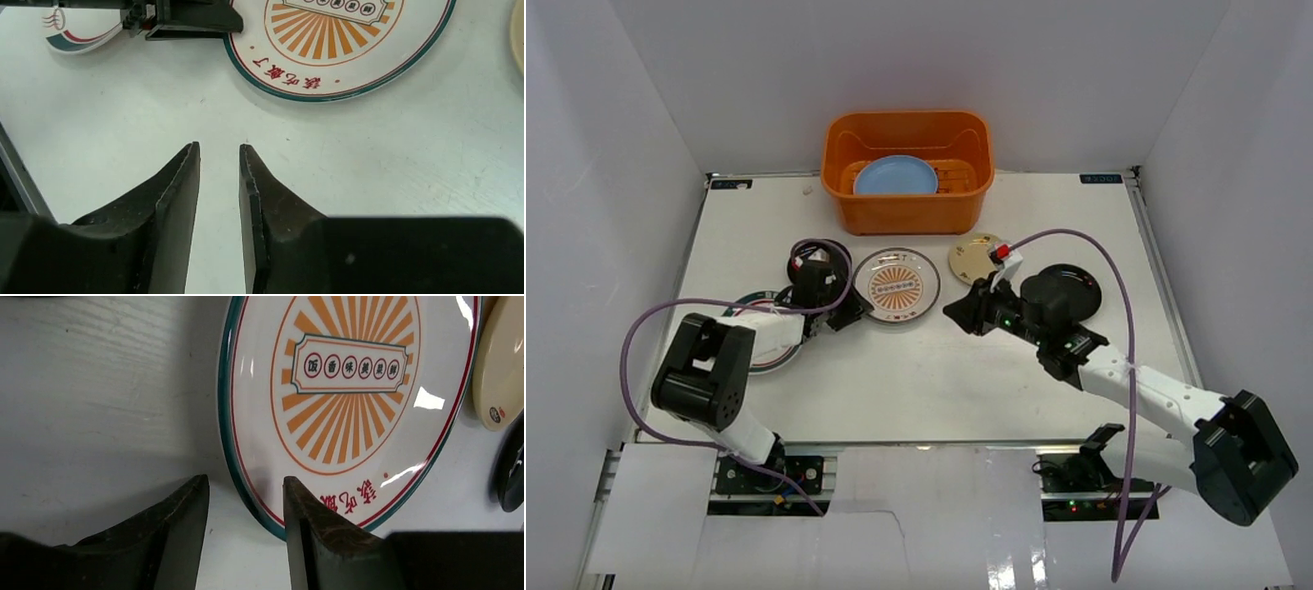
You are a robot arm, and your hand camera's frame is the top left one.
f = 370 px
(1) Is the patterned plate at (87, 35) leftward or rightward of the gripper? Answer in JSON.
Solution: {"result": "left"}
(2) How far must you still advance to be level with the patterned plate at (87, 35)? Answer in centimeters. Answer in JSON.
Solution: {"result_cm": 29.5}
